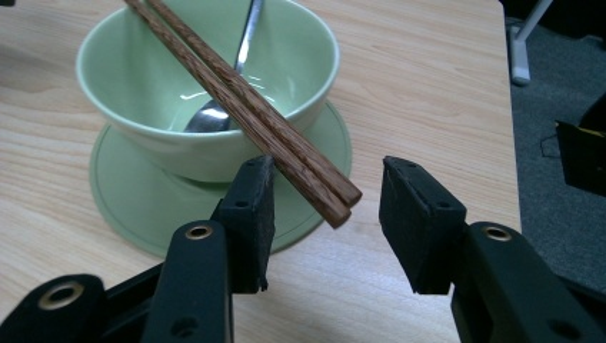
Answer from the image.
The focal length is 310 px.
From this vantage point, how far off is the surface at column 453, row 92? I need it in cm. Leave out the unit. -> 25.2
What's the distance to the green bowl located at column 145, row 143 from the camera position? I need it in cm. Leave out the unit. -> 12.4
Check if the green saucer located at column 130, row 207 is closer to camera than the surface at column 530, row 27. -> Yes
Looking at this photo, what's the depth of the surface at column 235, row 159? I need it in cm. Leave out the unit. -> 12.8
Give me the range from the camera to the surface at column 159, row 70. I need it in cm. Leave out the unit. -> 18.5
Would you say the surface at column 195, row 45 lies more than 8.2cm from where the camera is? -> Yes
